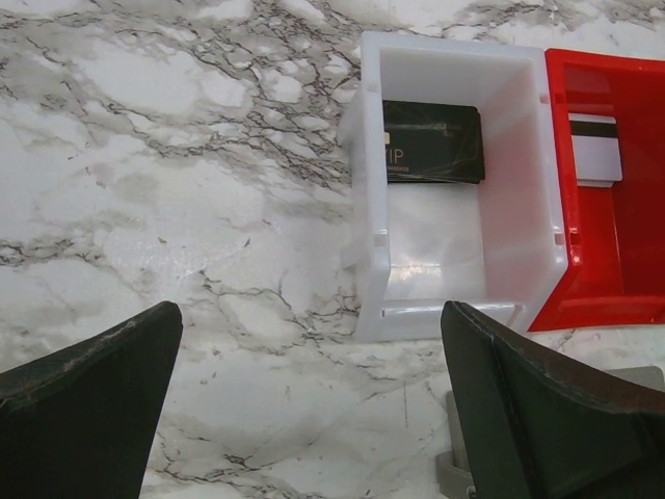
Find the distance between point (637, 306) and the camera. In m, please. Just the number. 0.310
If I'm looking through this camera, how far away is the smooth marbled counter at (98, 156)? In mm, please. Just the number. 297
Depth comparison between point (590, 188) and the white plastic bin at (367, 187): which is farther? point (590, 188)
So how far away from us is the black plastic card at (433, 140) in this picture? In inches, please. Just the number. 12.8
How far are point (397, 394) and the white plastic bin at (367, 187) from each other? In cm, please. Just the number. 15.1
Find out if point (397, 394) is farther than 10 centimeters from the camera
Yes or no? yes
